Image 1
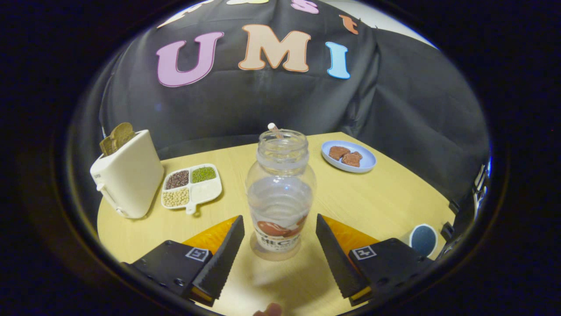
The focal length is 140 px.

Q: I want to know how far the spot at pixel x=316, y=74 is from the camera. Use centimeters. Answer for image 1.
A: 57 centimetres
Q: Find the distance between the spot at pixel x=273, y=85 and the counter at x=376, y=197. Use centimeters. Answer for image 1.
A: 60 centimetres
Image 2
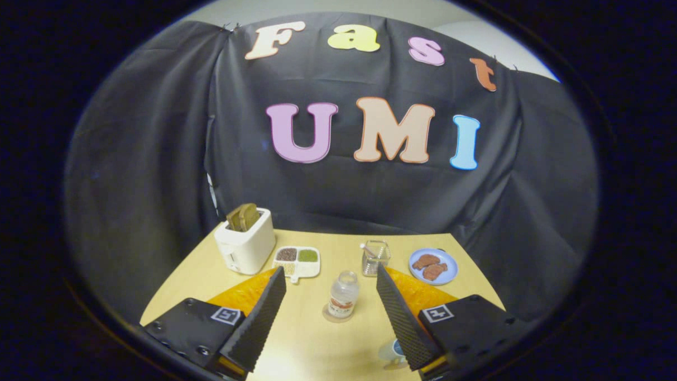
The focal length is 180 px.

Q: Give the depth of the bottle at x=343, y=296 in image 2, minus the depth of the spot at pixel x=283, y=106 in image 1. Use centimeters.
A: -31 centimetres
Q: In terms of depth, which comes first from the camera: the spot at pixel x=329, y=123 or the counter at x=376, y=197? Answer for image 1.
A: The counter at x=376, y=197
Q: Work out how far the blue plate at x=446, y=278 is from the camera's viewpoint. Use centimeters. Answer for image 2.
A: 46 centimetres
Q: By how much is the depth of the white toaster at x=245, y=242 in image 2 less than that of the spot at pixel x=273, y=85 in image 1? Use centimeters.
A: 12 centimetres
